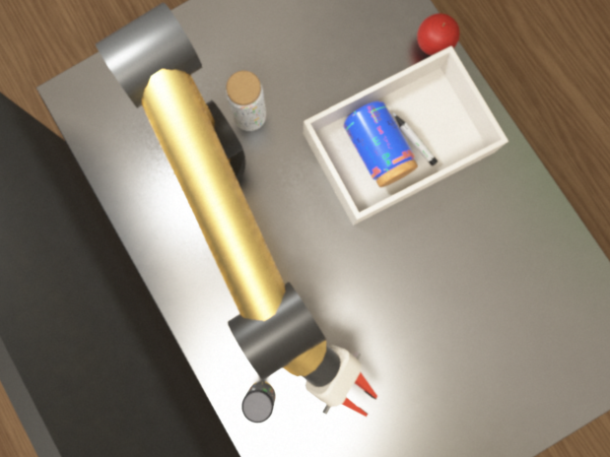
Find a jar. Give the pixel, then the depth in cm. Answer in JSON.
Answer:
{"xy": [246, 100], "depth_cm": 101.0}

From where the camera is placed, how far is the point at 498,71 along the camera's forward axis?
2.11m

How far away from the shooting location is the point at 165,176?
45.13 inches

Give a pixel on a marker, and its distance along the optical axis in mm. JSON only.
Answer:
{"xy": [416, 141], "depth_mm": 1127}

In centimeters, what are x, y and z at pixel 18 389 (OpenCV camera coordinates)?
(-28.8, 16.2, 59.4)

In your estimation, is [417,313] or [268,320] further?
[417,313]

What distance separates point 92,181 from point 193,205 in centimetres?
42.3

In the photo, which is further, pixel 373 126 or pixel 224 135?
pixel 373 126

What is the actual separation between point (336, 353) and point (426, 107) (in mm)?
518

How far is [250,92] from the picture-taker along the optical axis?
3.321 ft

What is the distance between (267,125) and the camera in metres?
1.16

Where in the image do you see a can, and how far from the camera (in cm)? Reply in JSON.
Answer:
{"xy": [258, 402], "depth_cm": 96.2}

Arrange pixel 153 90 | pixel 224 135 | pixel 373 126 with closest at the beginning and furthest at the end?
pixel 153 90, pixel 224 135, pixel 373 126

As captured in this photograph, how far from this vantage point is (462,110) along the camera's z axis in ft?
3.84

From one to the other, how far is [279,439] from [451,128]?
2.155 feet

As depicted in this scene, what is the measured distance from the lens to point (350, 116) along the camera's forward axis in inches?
43.03

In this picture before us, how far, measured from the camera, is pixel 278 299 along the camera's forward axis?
2.723 ft

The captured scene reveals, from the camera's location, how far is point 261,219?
3.735ft

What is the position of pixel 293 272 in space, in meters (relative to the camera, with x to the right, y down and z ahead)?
(-0.022, 0.081, 1.126)

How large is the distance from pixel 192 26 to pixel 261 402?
28.75 inches
